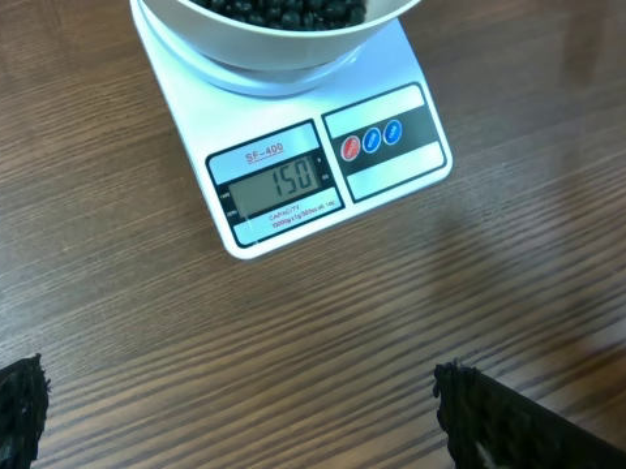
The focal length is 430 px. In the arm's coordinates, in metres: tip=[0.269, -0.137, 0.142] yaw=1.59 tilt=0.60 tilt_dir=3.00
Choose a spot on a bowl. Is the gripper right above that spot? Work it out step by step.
Bowl: at (265, 38)
Spot straight below the gripper: (221, 328)
Offset right in the picture ≈ 0.010 m
Offset up in the picture ≈ 0.118 m
Picture right, in the arm's axes = (cos(yaw), sin(yaw)) = (cos(1.59), sin(1.59)) = (-0.019, 1.000)
Picture up, in the arm's axes = (-sin(yaw), cos(yaw)) = (-1.000, -0.019)
Move = offset right * picture right + offset up * picture up = 0.010 * (-0.019, 1.000) + 0.118 * (-1.000, -0.019) = (-0.118, 0.008) m
Goal = tip + move = (0.269, -0.137) + (-0.118, 0.008) = (0.151, -0.129) m
Length of the move = sqrt((-0.118)^2 + 0.008^2) = 0.118 m
Lined up (within 0.02 m)? 0.118 >= 0.02, so no
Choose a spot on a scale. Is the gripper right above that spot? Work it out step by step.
Scale: at (382, 78)
Spot straight below the gripper: (221, 328)
Offset right in the picture ≈ 0.092 m
Offset up in the picture ≈ 0.148 m
Picture right, in the arm's axes = (cos(yaw), sin(yaw)) = (cos(1.59), sin(1.59)) = (-0.019, 1.000)
Picture up, in the arm's axes = (-sin(yaw), cos(yaw)) = (-1.000, -0.019)
Move = offset right * picture right + offset up * picture up = 0.092 * (-0.019, 1.000) + 0.148 * (-1.000, -0.019) = (-0.150, 0.089) m
Goal = tip + move = (0.269, -0.137) + (-0.150, 0.089) = (0.119, -0.048) m
Length of the move = sqrt((-0.150)^2 + 0.089^2) = 0.174 m
Lined up (within 0.02 m)? 0.174 >= 0.02, so no
